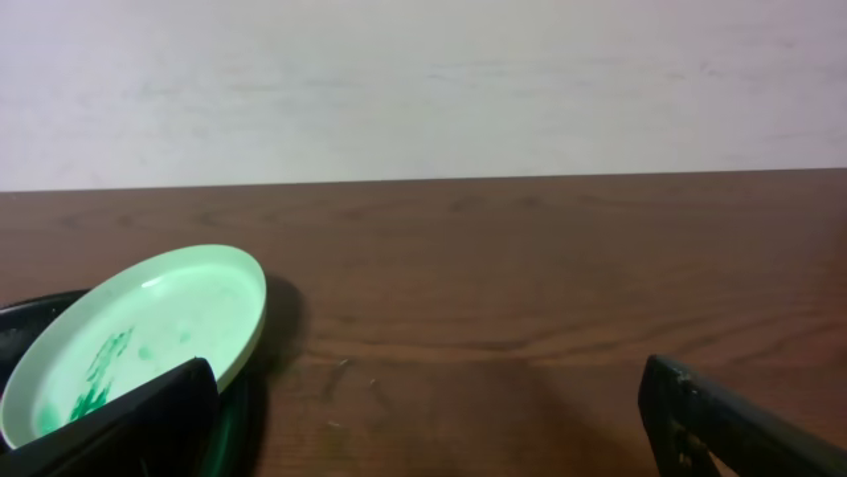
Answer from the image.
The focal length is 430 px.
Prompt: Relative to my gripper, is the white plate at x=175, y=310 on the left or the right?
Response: Left

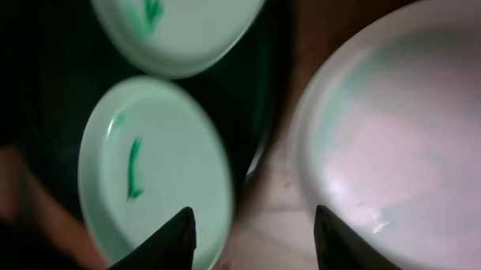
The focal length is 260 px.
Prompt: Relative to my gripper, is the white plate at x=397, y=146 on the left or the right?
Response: Right

